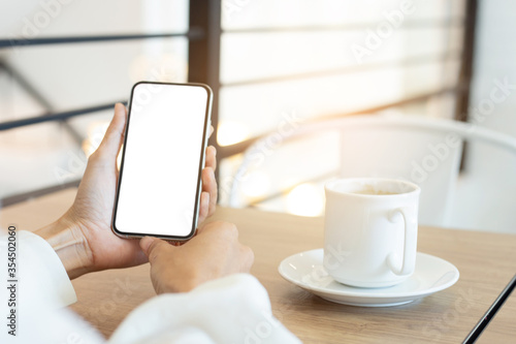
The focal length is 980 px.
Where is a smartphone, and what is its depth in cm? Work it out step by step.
Position in the image: (163, 160)
Endpoints: (151, 235), (175, 84)
Apparent size = √((175 - 151)² + (235 - 84)²) = 153 px
Physical size ≈ 13.9 cm
Depth = focal length · physical size / apparent size = 980 · 13.9 / 153 = 89.0 cm
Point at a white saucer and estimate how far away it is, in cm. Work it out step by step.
Position in the image: (368, 296)
Endpoints: (282, 276), (453, 282)
Apparent size = √((453 - 282)² + (282 - 276)²) = 171 px
Physical size ≈ 14.5 cm
Depth = focal length · physical size / apparent size = 980 · 14.5 / 171 = 83.1 cm
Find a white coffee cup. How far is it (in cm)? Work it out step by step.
Position in the image: (371, 230)
Endpoints: (366, 286), (375, 178)
Apparent size = √((375 - 366)² + (286 - 178)²) = 108 px
Physical size ≈ 8.9 cm
Depth = focal length · physical size / apparent size = 980 · 8.9 / 108 = 80.8 cm
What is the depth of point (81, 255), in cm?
88.6
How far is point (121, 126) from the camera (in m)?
0.908
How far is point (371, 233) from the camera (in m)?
0.801
